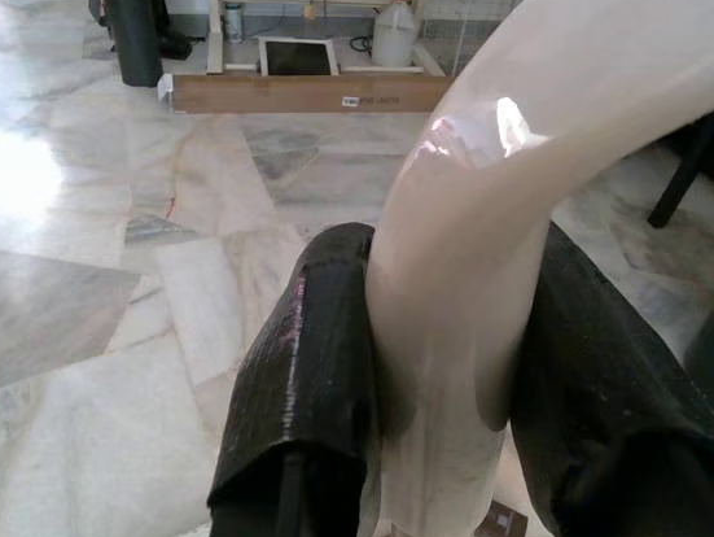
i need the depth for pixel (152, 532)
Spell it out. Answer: seventy-three centimetres
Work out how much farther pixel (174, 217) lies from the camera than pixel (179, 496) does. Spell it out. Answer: forty-two centimetres
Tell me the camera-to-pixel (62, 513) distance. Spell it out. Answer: seventy-three centimetres
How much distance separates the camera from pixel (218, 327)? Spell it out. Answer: ninety-seven centimetres
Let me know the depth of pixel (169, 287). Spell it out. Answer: one hundred three centimetres
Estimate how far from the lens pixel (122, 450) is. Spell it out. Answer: eighty centimetres
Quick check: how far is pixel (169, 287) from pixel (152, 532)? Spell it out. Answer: forty-five centimetres
